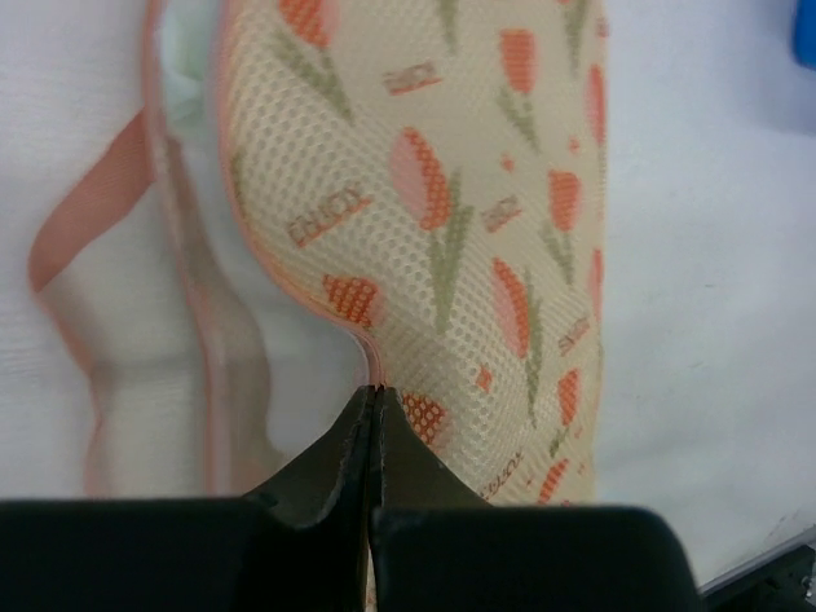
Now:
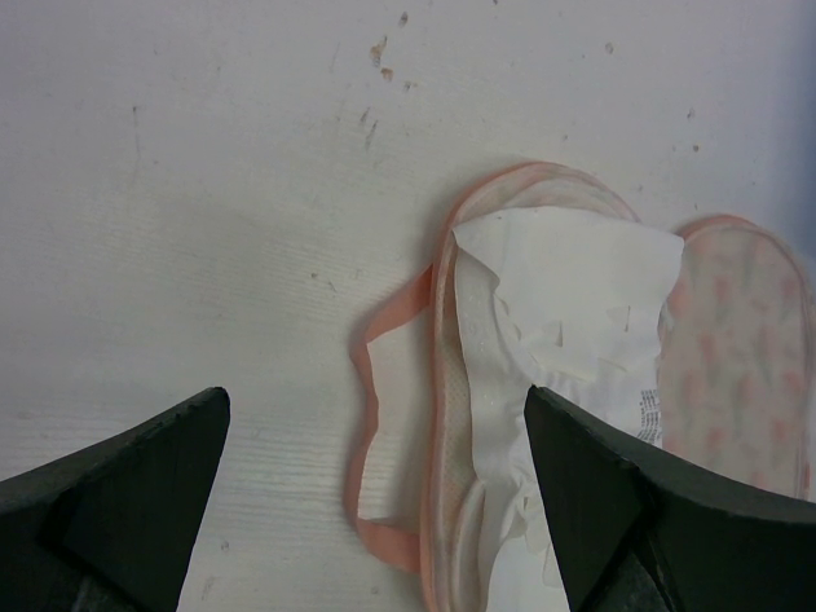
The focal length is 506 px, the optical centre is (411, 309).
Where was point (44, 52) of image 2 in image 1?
out of view
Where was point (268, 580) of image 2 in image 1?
out of view
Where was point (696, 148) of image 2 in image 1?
out of view
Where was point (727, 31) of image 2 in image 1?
out of view
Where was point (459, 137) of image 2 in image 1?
out of view
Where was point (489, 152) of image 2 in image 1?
out of view
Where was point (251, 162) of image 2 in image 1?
out of view
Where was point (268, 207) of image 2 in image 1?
out of view
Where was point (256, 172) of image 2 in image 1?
out of view
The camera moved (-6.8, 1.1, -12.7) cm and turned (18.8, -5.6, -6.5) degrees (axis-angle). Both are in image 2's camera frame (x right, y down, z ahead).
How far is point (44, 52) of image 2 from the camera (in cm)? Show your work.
Match in image 1: out of view, so can't triangulate
Depth by eye ~ 24.2 cm
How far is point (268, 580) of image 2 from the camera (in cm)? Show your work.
Match in image 1: out of view, so can't triangulate
Depth by eye ~ 27.6 cm
